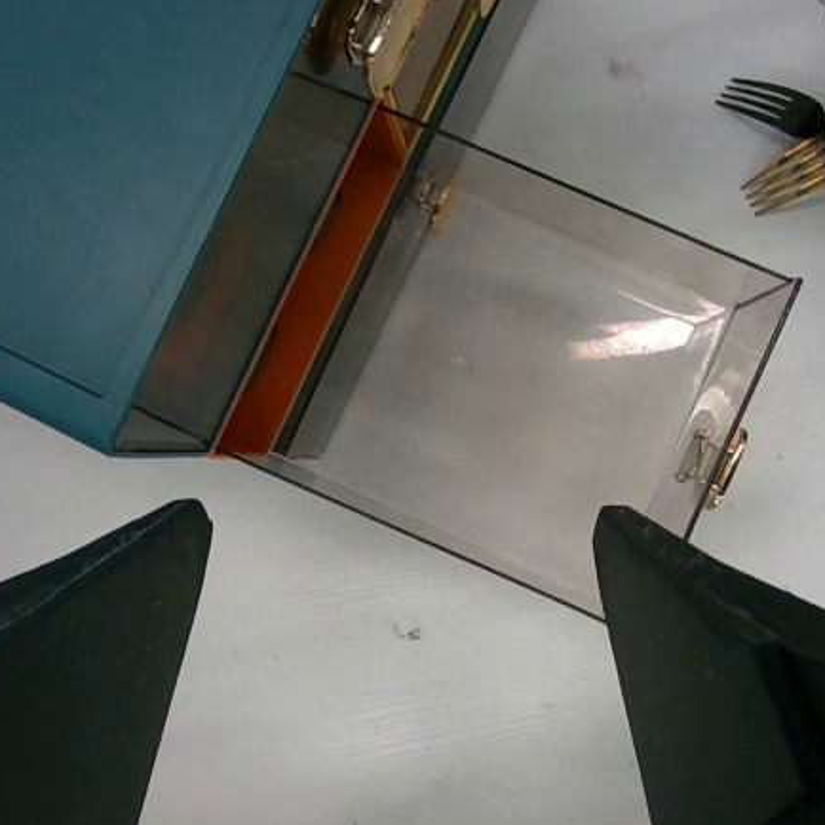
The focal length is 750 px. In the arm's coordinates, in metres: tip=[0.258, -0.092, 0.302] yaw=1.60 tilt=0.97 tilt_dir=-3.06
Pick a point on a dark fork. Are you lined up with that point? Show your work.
Dark fork: pixel (787, 109)
Where the gripper would land if it went straight down: (459, 506)
Gap right in the image ~ 0.187 m
Gap up in the image ~ 0.224 m
Image right, in the arm's axes = (cos(yaw), sin(yaw)) = (cos(1.60), sin(1.60)) = (-0.029, 1.000)
Image up, in the arm's axes = (-sin(yaw), cos(yaw)) = (-1.000, -0.029)
Move = gap right * image right + gap up * image up = 0.187 * (-0.029, 1.000) + 0.224 * (-1.000, -0.029) = (-0.229, 0.181) m
New position = tip + move = (0.258, -0.092) + (-0.229, 0.181) = (0.029, 0.089) m
Length of the move = sqrt((-0.229)**2 + 0.181**2) = 0.292 m
Lined up (within 0.02 m)? 0.292 >= 0.02, so no
